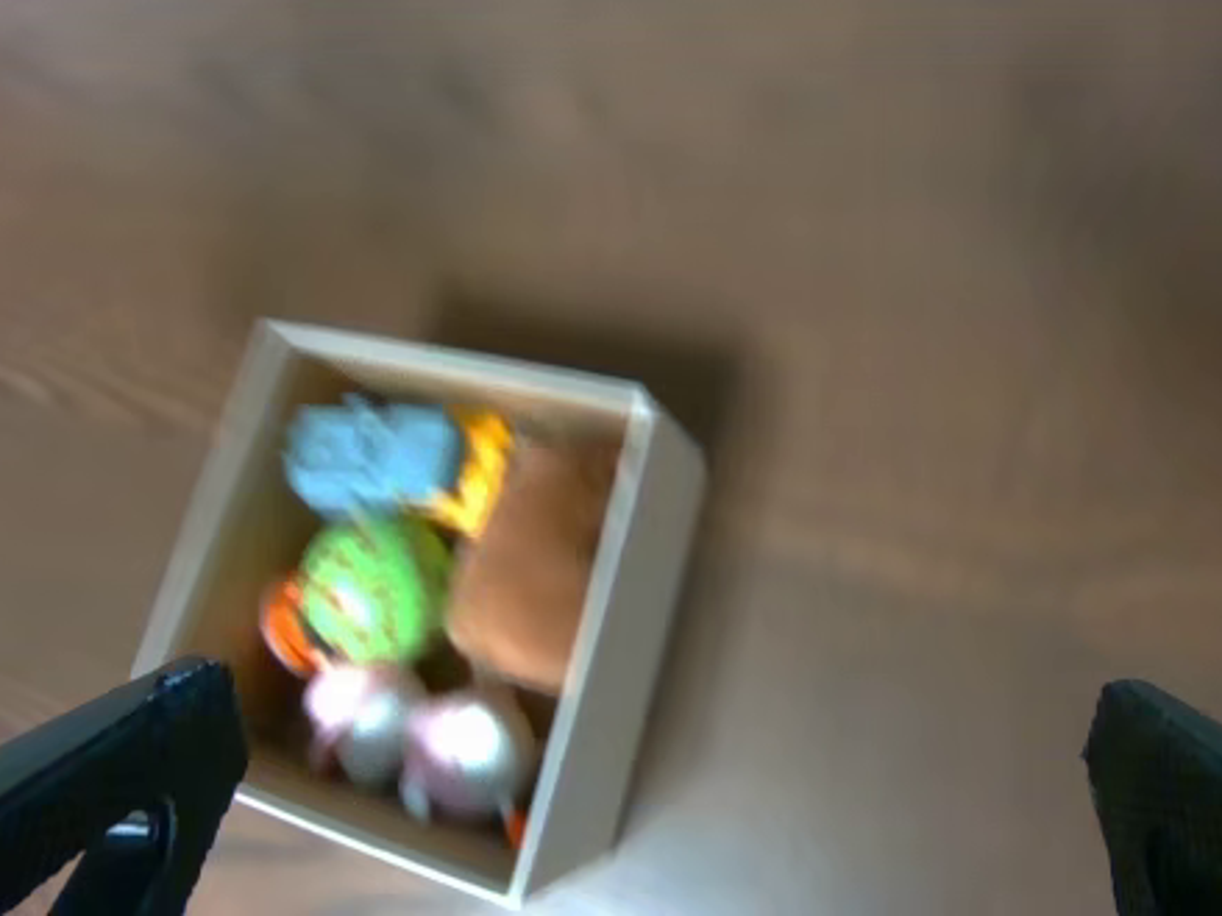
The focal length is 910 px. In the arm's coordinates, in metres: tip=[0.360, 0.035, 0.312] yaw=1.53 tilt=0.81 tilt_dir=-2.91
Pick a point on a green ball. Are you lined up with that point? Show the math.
Green ball: at (377, 555)
Going straight down, the gripper lands at: (862, 739)
Error right in the picture ≈ -0.196 m
Error up in the picture ≈ 0.074 m
Picture right, in the arm's axes = (cos(yaw), sin(yaw)) = (cos(1.53), sin(1.53)) = (0.041, 0.999)
Picture up, in the arm's axes = (-sin(yaw), cos(yaw)) = (-0.999, 0.041)
Move = error right · picture right + error up · picture up = -0.196 · (0.041, 0.999) + 0.074 · (-0.999, 0.041) = (-0.082, -0.193) m
Target = tip + move = (0.360, 0.035) + (-0.082, -0.193) = (0.278, -0.158) m
Distance to move = √((-0.082)² + (-0.193)²) = 0.210 m
Lined up (within 0.02 m)? 0.210 ≥ 0.02, so no
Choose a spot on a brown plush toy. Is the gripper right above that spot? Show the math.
Brown plush toy: at (527, 563)
Going straight down, the gripper lands at: (862, 739)
Error right in the picture ≈ -0.121 m
Error up in the picture ≈ 0.065 m
Picture right, in the arm's axes = (cos(yaw), sin(yaw)) = (cos(1.53), sin(1.53)) = (0.041, 0.999)
Picture up, in the arm's axes = (-sin(yaw), cos(yaw)) = (-0.999, 0.041)
Move = error right · picture right + error up · picture up = -0.121 · (0.041, 0.999) + 0.065 · (-0.999, 0.041) = (-0.070, -0.118) m
Target = tip + move = (0.360, 0.035) + (-0.070, -0.118) = (0.290, -0.083) m
Distance to move = √((-0.070)² + (-0.118)²) = 0.137 m
Lined up (within 0.02 m)? 0.137 ≥ 0.02, so no
